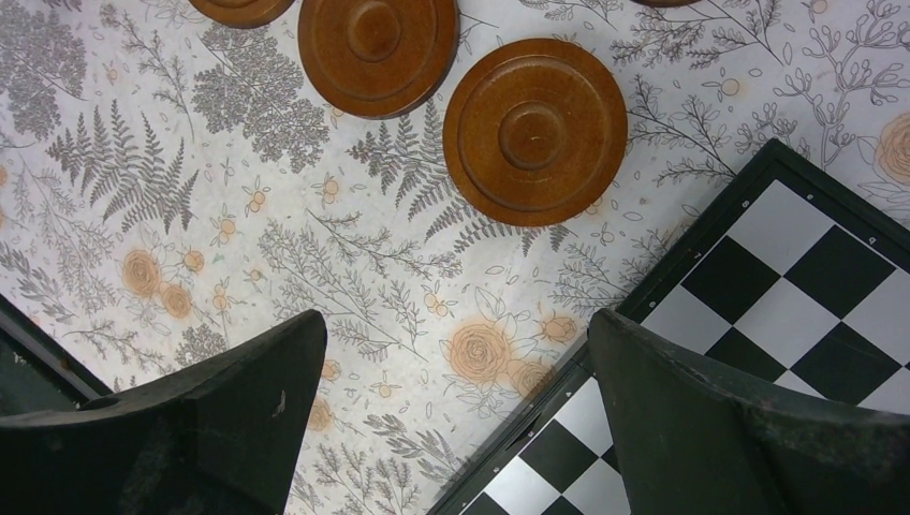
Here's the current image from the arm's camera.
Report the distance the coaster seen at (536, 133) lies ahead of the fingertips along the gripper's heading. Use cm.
16 cm in the pointing direction.
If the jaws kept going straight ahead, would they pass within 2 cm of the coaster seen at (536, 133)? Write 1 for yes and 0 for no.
0
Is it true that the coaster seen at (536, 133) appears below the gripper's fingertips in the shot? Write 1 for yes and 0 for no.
0.
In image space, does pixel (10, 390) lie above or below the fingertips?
Pixel (10, 390) appears below the fingertips in the shot.
